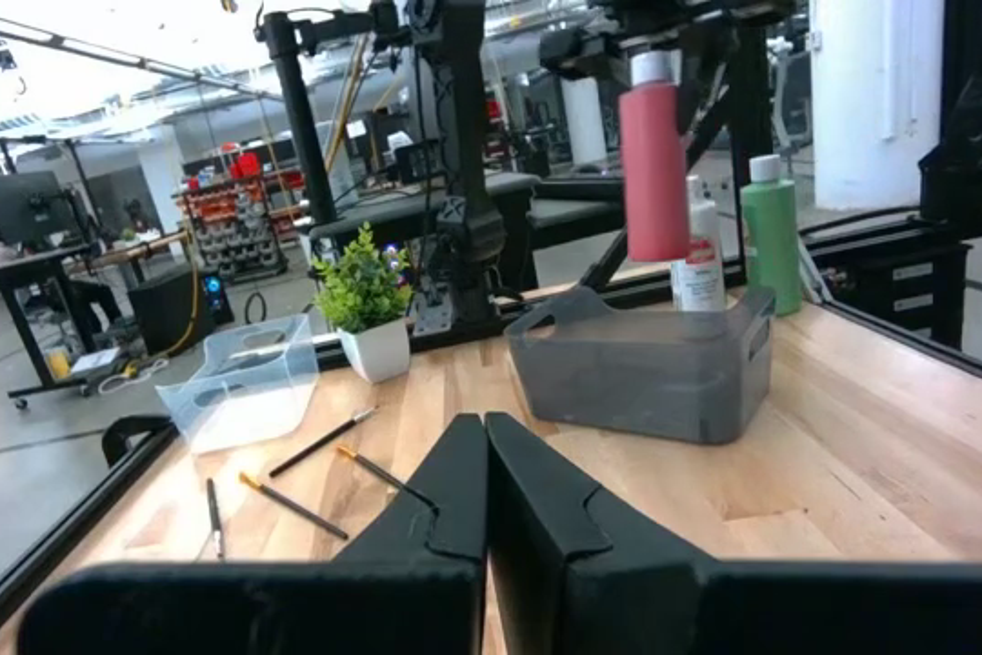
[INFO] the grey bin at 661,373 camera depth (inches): 17
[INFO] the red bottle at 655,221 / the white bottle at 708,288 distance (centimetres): 16
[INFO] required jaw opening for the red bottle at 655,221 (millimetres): 46
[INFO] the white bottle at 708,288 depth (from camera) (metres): 0.58
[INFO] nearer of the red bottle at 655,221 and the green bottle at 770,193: red bottle
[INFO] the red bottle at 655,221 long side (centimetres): 16
